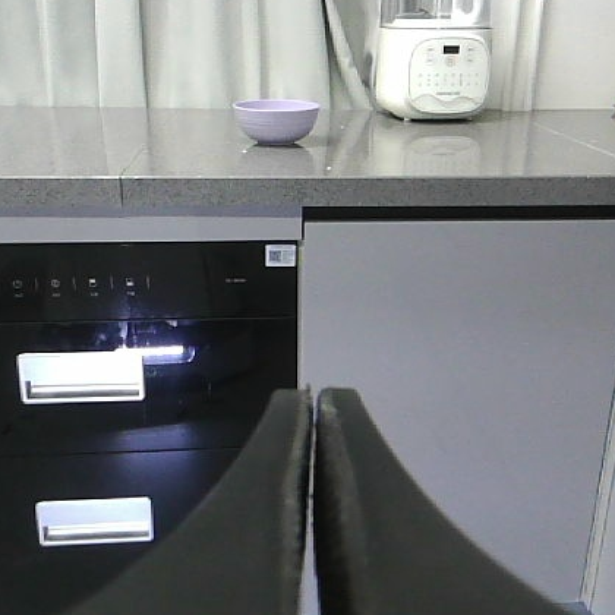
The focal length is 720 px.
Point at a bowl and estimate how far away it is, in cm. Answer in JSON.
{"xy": [274, 122], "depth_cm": 107.1}
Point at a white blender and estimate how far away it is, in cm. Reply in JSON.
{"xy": [432, 53], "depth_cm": 129.7}
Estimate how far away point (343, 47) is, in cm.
149.0
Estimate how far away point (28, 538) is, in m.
1.08
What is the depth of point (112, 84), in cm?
147.9
